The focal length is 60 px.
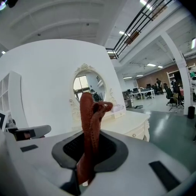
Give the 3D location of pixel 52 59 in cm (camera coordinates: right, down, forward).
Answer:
(-67.1, -59.1, 64.0)

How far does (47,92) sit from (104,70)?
87.7 cm

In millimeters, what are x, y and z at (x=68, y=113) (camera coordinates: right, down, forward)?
(-370, 193, 668)

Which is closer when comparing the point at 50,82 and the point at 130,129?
the point at 130,129

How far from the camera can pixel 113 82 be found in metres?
0.879

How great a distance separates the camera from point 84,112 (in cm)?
9.4

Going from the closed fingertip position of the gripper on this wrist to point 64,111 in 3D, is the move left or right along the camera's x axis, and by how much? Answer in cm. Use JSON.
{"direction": "left", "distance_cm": 40.1}

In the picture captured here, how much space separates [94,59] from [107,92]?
1.884 feet

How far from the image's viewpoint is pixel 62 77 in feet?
2.199

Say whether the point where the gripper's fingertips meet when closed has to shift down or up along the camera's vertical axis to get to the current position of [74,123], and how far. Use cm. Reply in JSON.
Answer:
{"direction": "down", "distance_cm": 28.0}

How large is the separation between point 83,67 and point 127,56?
260.5cm

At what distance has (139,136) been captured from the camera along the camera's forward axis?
473 mm

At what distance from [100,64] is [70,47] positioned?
0.608 meters

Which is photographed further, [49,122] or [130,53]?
[130,53]

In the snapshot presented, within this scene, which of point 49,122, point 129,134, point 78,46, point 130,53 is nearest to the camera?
point 129,134

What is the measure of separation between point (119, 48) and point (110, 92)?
319.7 cm

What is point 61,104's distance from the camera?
0.650 metres

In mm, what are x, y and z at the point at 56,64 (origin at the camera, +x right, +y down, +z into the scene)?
(-588, -495, 656)

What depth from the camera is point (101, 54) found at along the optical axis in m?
0.891

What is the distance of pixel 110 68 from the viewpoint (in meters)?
0.906

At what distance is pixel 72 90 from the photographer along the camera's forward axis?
0.691 m

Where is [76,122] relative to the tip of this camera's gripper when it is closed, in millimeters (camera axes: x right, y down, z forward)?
(-253, 265, 576)

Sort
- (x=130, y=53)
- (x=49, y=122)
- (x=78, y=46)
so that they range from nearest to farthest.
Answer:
(x=49, y=122) < (x=78, y=46) < (x=130, y=53)

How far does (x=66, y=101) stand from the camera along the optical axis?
0.669m

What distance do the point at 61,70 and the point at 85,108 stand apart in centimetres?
84.9

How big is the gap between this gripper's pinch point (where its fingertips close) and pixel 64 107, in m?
0.689

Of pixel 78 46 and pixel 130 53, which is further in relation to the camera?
pixel 130 53
